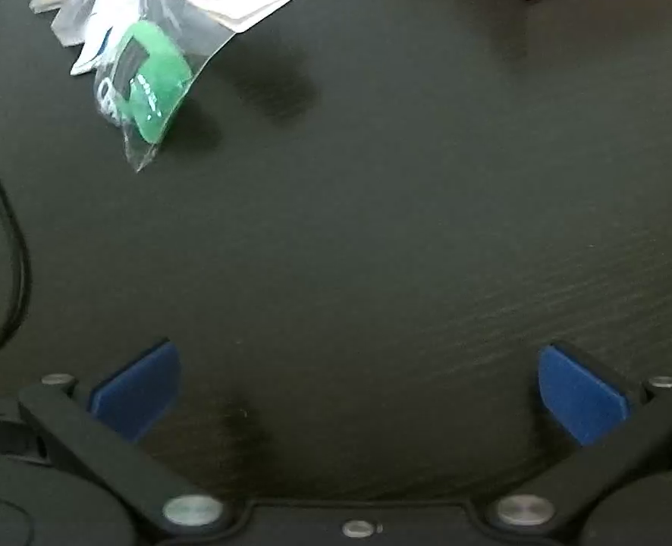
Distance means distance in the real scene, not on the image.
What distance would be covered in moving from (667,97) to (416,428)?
0.529 feet

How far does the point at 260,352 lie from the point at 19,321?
107mm

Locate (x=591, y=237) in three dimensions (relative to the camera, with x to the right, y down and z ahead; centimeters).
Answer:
(8.5, -1.0, 17.7)

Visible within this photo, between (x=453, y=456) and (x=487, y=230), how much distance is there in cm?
7.5

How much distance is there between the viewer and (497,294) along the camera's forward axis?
0.176 meters

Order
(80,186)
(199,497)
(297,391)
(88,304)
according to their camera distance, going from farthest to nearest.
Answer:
(80,186) → (88,304) → (297,391) → (199,497)

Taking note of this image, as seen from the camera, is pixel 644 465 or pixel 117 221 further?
pixel 117 221

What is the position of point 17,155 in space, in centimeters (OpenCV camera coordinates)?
(-15.9, -5.4, 24.5)

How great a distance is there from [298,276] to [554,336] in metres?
0.086

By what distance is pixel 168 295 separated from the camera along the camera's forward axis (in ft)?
0.649

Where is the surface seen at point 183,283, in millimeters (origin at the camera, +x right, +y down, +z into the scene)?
(-54, 5, 198)

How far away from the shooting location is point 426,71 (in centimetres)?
21.8

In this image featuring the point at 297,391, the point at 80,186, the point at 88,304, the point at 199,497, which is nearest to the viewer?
the point at 199,497

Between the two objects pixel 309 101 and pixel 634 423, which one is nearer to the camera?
pixel 634 423

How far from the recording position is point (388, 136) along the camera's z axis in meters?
0.208

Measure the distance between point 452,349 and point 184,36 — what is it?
0.522ft

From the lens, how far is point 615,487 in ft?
0.216

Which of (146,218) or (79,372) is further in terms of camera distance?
(146,218)

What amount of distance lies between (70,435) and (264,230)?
13.2 centimetres

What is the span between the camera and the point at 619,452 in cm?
7.1

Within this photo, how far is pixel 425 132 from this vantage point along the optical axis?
0.206 m

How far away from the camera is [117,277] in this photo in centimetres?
20.5

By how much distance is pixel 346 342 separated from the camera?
179 mm
